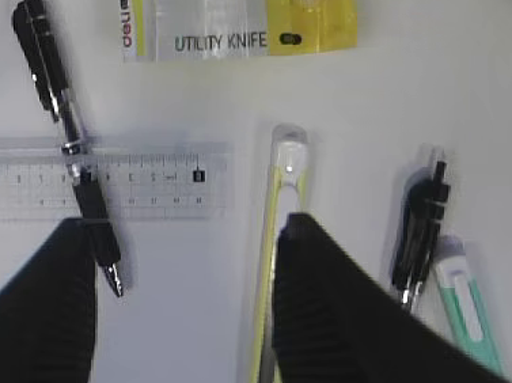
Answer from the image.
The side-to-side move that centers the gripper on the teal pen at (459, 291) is 12.0 cm right.
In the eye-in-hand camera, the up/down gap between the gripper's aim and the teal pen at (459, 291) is 11.9 cm down.
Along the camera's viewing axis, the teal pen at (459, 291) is 28.3 cm out.
